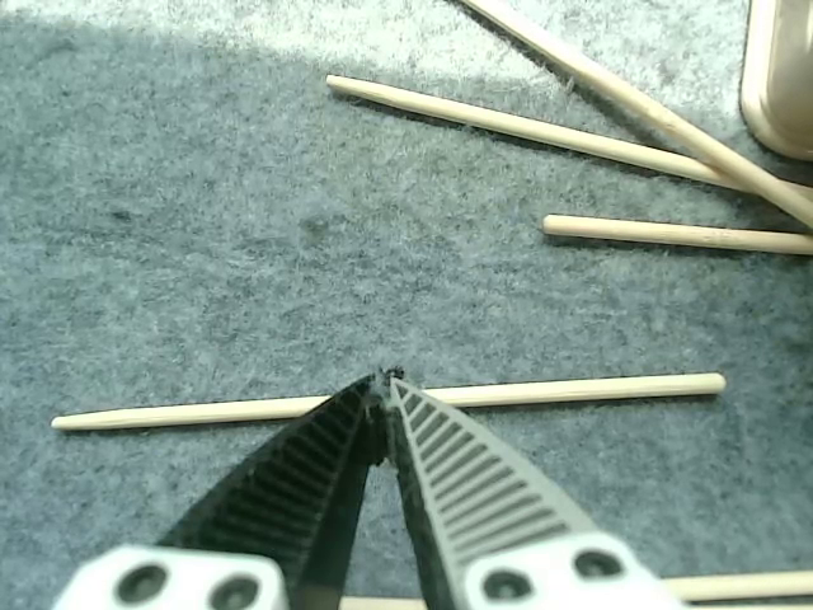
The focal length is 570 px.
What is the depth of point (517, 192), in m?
0.174
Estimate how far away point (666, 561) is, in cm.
15.5
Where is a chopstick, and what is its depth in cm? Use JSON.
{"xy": [424, 104], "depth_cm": 17.7}
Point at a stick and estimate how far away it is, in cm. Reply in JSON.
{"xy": [706, 381], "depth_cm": 15.9}
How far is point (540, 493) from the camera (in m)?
0.087
